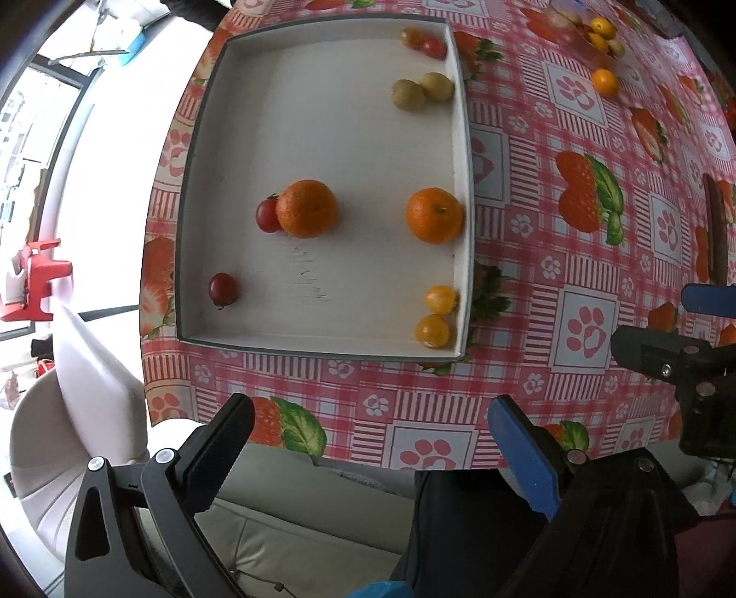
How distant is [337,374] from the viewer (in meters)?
0.219

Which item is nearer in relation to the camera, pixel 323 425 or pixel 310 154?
pixel 310 154

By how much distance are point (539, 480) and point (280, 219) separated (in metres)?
0.190

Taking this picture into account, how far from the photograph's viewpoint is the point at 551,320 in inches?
7.88

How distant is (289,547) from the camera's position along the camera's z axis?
0.411 meters

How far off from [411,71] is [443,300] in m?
0.204

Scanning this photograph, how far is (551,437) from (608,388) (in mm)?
215

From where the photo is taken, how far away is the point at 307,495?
604 millimetres

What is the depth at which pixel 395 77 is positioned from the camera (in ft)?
0.598

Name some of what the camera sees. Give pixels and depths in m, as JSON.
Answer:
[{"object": "pink checked strawberry-print tablecloth", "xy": [575, 257], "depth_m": 0.192}, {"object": "red cherry tomato", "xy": [268, 214], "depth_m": 0.183}]

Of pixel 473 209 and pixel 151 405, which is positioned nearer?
pixel 473 209

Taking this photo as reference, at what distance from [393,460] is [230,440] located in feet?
0.562

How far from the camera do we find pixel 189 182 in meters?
0.178

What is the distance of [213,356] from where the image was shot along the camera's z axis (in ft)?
0.740

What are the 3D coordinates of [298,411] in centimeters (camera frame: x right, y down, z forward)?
(-6.1, 8.2, 22.4)

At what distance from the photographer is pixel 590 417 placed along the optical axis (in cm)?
20.3

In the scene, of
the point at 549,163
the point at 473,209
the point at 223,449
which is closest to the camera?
the point at 223,449

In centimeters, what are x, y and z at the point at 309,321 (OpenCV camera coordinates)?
(-4.6, 0.5, 21.1)
